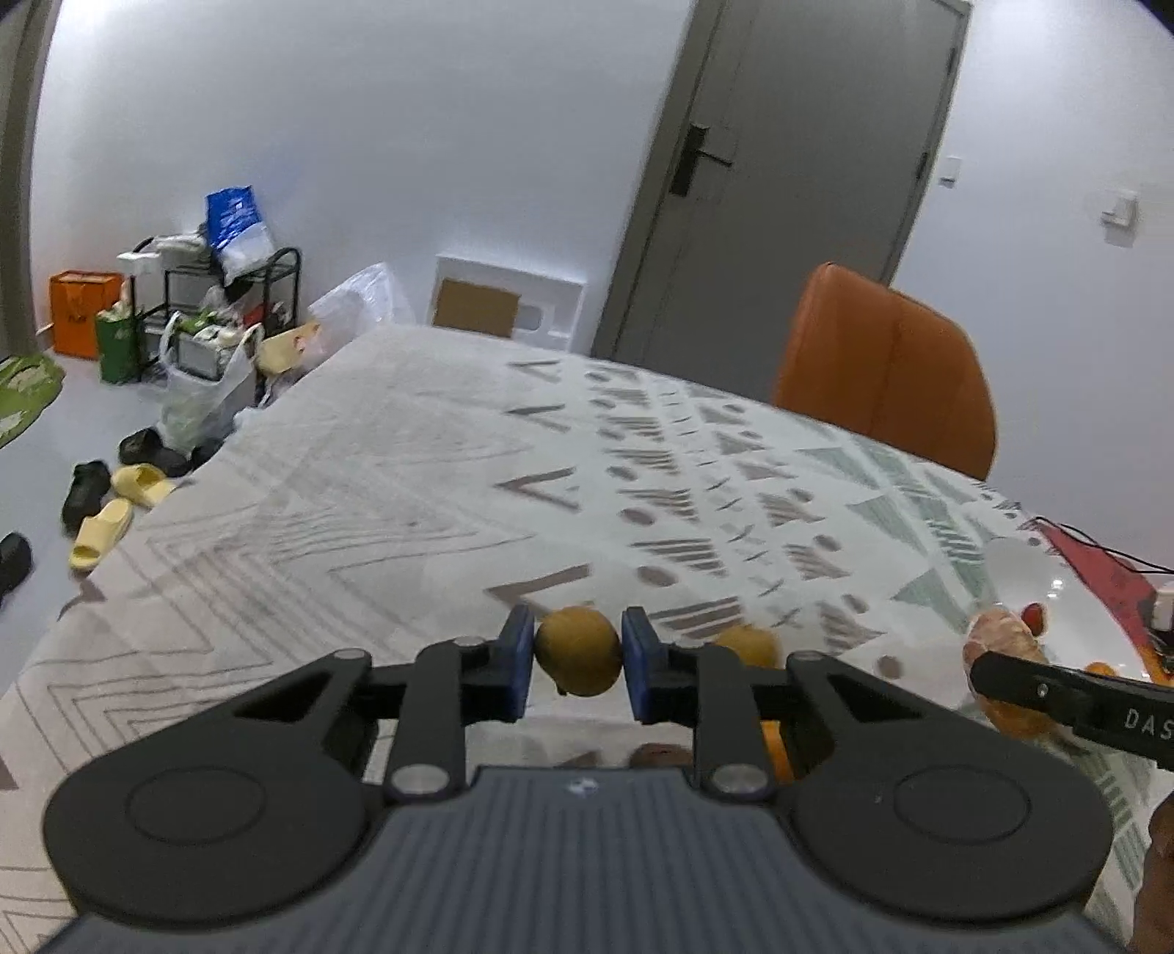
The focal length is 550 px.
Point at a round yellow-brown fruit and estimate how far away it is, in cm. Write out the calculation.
Location: (577, 643)
Edge pixels: (578, 607), (578, 695)
Size in the image = 695 - 607 = 88 px
Physical size ≈ 2.2 cm
Depth = focal length * physical size / size in the image = 550 * 2.2 / 88 = 13.8 cm
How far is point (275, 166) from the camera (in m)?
1.33
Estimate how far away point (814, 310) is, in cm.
65.4
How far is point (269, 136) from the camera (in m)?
1.27
